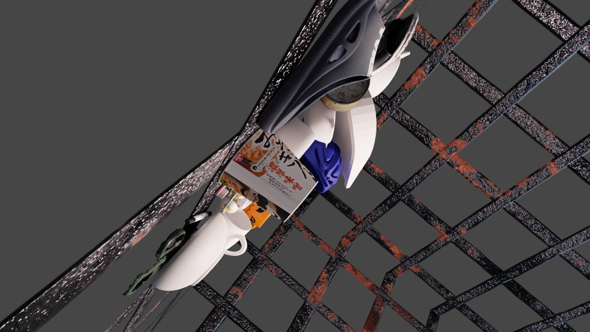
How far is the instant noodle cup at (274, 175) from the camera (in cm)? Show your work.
Edges: (238, 150), (301, 202)
Actual size across the view: about 13.1 cm
Size in pixels = sqrt((301 - 238)^2 + (202 - 150)^2) = 82 px
Focal length: about 420 px
Distance from the camera = focal length * actual size / size in pixels = 420 * 13.1 / 82 = 67.1 cm
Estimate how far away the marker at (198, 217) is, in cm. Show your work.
Edges: (185, 222), (211, 212)
Actual size across the view: about 4.9 cm
Size in pixels = sqrt((211 - 185)^2 + (222 - 212)^2) = 28 px
Distance from the camera = focal length * actual size / size in pixels = 420 * 4.9 / 28 = 73.5 cm
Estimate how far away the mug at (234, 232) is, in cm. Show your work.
Edges: (234, 212), (240, 255)
Actual size across the view: about 9.2 cm
Size in pixels = sqrt((240 - 234)^2 + (255 - 212)^2) = 43 px
Distance from the camera = focal length * actual size / size in pixels = 420 * 9.2 / 43 = 89.9 cm
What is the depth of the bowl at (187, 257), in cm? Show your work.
Edges: (224, 217), (155, 287)
Actual size across the view: about 18.6 cm
Size in pixels = sqrt((224 - 155)^2 + (287 - 217)^2) = 98 px
Distance from the camera = focal length * actual size / size in pixels = 420 * 18.6 / 98 = 79.7 cm
